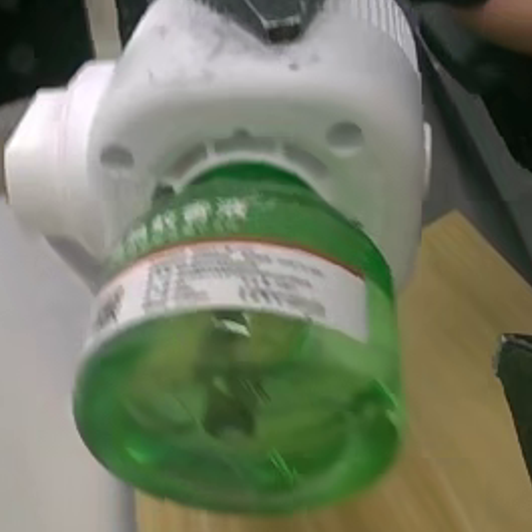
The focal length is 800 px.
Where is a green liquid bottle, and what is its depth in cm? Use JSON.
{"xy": [237, 386], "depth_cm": 9.6}
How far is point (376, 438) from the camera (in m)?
0.099
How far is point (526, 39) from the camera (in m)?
0.871
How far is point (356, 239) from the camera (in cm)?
10.3
